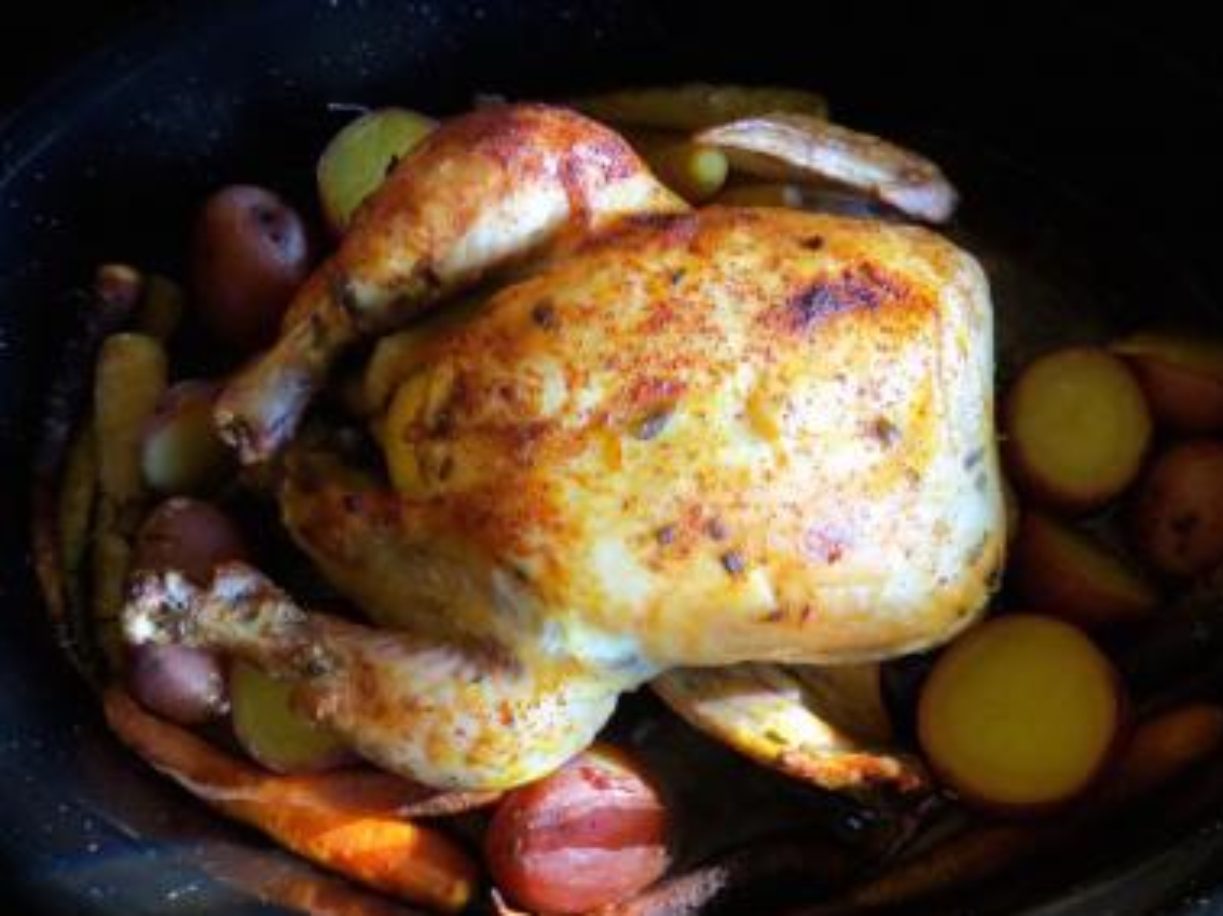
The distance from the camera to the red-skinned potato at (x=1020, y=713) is 70 cm.
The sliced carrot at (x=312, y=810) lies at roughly 70 cm from the camera.
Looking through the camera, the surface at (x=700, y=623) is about 66 cm away.
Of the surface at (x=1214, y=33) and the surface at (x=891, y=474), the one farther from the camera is the surface at (x=1214, y=33).
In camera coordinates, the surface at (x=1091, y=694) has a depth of 70 cm.
